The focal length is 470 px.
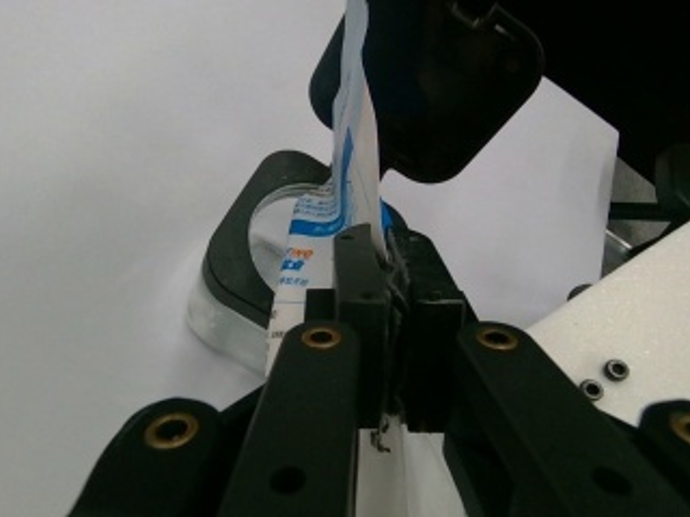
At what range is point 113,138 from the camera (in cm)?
25.8

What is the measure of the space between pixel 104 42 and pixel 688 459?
33.2cm

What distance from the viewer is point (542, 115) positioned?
430 millimetres

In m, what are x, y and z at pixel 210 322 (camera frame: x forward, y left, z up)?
(0.221, 0.064, -0.030)

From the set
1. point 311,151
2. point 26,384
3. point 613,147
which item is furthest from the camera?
point 613,147

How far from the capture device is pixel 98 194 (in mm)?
242

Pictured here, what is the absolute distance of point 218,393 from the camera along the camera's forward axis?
227 mm

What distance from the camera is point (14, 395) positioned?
0.19m

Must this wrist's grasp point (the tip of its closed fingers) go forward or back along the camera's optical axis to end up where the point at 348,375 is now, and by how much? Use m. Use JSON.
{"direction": "back", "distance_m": 0.044}

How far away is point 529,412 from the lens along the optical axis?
0.06 meters

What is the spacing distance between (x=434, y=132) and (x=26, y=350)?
0.652 feet

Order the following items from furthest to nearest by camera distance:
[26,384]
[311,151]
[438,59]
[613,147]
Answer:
1. [613,147]
2. [311,151]
3. [26,384]
4. [438,59]

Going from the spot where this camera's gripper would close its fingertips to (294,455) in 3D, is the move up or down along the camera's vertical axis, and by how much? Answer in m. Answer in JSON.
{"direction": "down", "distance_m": 0.021}

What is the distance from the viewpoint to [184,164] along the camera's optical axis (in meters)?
0.27

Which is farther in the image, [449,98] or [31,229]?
[31,229]

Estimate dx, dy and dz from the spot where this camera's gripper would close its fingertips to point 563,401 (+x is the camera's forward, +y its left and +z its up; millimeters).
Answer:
(-49, -22, -17)

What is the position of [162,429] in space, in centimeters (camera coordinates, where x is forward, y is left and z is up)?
(6.0, 2.4, -2.2)

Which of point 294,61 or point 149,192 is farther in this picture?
point 294,61

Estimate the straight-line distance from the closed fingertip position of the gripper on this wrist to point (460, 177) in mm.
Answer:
264

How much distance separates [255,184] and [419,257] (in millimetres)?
103

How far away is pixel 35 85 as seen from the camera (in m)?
0.25

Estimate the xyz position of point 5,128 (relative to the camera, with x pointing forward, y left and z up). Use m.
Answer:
(0.236, 0.176, 0.068)

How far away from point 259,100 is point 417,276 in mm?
253

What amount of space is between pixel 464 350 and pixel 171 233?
0.21m

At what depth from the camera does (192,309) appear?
23.2 cm

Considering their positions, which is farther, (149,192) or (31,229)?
(149,192)

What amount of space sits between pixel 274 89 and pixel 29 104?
0.479 ft
